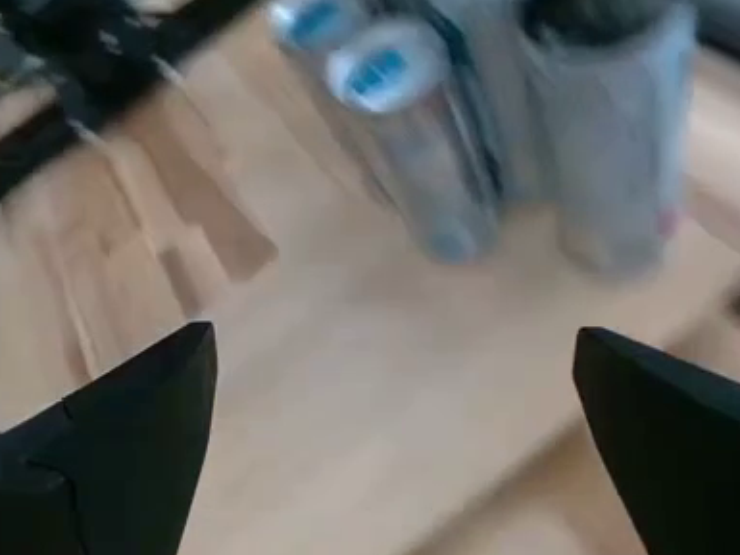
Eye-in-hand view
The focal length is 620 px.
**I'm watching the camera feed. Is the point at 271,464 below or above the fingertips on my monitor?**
below

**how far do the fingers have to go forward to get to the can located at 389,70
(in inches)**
6.9

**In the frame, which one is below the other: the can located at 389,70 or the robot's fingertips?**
the robot's fingertips

